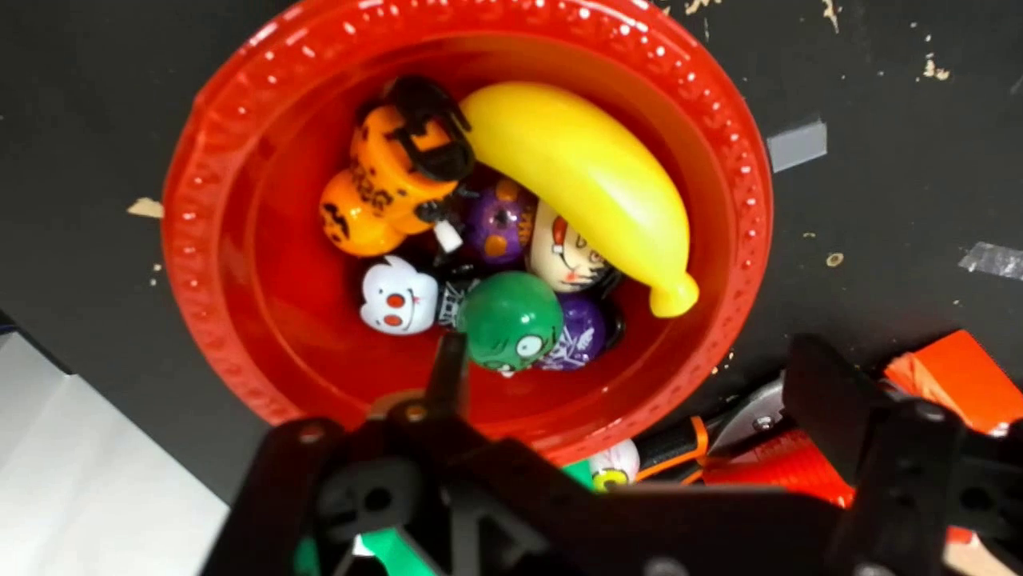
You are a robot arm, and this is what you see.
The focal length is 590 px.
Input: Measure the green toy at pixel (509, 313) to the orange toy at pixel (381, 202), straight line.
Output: approx 51mm
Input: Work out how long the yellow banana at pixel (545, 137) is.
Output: Probably 76mm.
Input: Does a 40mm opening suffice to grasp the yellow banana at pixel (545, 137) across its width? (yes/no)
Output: yes
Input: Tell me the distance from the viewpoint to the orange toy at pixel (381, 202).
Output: I'd estimate 165mm.
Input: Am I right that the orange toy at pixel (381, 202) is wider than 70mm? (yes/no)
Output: no
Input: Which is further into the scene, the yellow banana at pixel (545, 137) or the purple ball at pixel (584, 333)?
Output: The purple ball, it's more distant.
